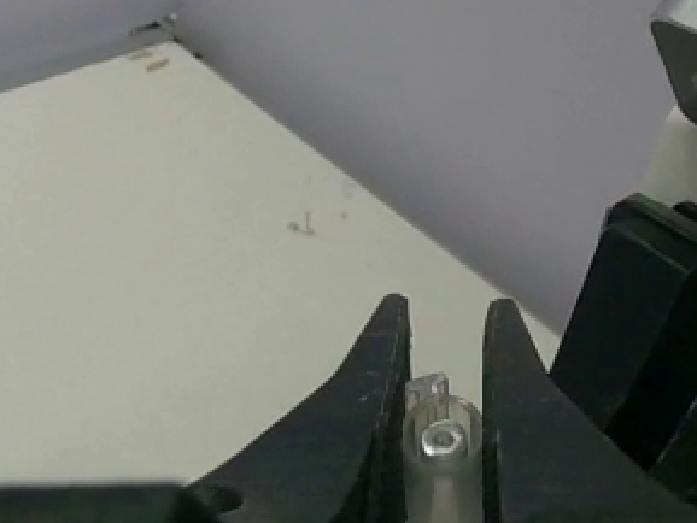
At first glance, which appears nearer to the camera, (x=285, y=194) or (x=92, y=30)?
(x=285, y=194)

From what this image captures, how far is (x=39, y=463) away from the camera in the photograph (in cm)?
60.5

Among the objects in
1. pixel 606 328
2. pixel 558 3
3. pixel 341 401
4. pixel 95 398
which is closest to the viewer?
pixel 341 401

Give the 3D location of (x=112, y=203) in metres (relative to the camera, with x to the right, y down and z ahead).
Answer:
(-0.184, -0.047, 0.782)

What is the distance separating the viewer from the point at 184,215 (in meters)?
0.797

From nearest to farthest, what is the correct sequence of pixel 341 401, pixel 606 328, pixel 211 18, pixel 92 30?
pixel 341 401 → pixel 606 328 → pixel 92 30 → pixel 211 18

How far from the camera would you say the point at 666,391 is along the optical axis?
186 millimetres

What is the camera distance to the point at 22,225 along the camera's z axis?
2.416ft

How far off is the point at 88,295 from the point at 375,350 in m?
0.612

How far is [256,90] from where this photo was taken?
100.3 cm

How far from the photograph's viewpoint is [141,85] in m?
0.903

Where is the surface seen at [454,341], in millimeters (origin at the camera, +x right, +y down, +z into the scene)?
(91, 67, 796)

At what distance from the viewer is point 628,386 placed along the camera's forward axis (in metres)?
0.183

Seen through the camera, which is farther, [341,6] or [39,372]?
[341,6]

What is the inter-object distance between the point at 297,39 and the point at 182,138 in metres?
0.166

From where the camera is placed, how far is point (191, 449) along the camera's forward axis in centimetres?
64.4

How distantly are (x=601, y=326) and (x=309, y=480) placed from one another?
0.116 metres

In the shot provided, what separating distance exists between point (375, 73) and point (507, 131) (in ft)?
0.486

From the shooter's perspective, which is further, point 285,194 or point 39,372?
point 285,194

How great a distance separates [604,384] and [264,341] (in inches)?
21.82

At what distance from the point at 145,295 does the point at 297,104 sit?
0.330m

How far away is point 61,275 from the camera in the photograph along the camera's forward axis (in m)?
0.713

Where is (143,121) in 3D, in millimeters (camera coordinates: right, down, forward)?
(-179, -126, 869)
